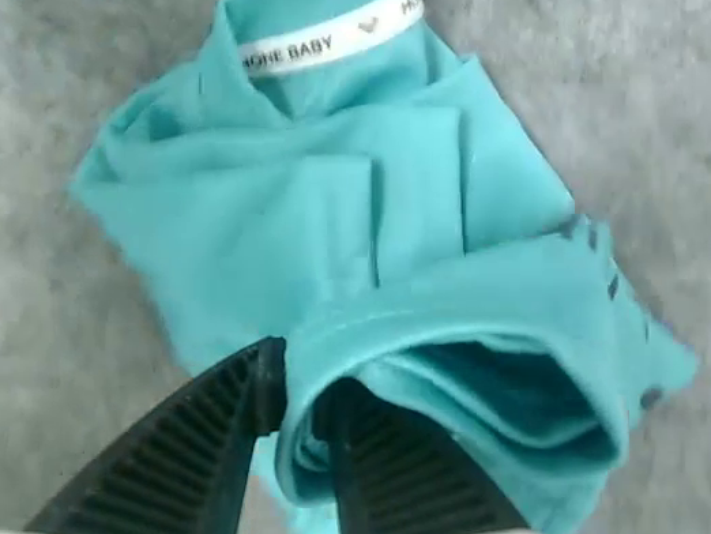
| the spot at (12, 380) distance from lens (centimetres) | 20 |
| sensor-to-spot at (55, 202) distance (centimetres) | 19 |
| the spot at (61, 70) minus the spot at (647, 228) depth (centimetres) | -3 |
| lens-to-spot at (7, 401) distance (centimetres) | 20 |
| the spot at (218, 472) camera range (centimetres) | 9 |
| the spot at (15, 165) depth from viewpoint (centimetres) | 19 |
